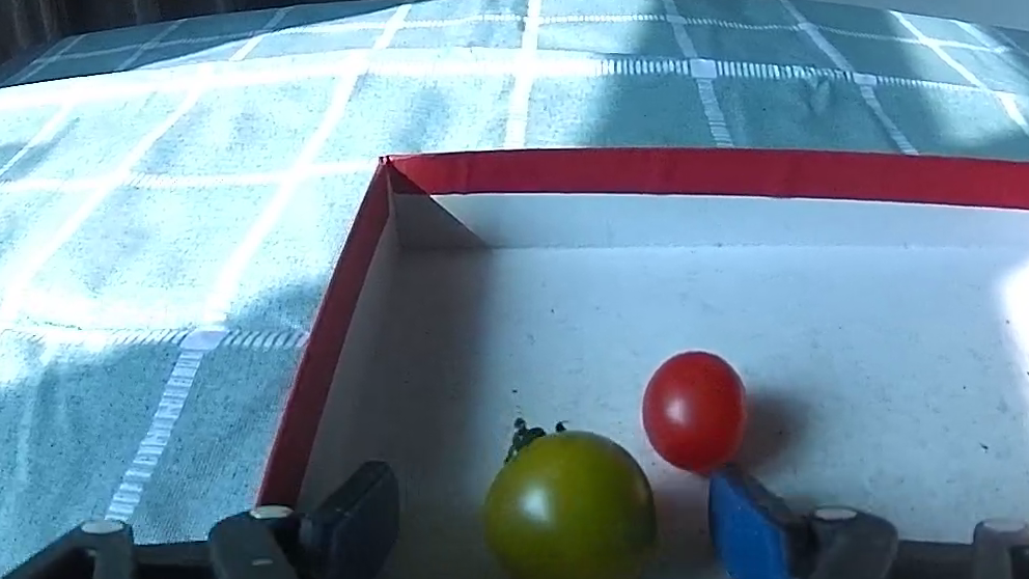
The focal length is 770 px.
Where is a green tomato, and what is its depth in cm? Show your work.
Location: (567, 520)
Edge pixels: (491, 484), (653, 550)
Apparent size = √((653 − 491)² + (550 − 484)²) = 175 px
Actual size ≈ 3.3 cm
Distance = focal length × actual size ÷ apparent size = 770 × 3.3 ÷ 175 = 14.5 cm
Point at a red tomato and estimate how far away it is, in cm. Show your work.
Location: (693, 412)
Edge pixels: (676, 468), (714, 354)
Apparent size = √((714 − 676)² + (468 − 354)²) = 120 px
Actual size ≈ 2.8 cm
Distance = focal length × actual size ÷ apparent size = 770 × 2.8 ÷ 120 = 18.0 cm
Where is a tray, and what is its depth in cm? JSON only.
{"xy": [743, 174], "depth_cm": 25.0}
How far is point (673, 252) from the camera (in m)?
0.26
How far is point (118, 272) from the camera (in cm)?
25.0
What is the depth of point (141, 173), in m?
0.31
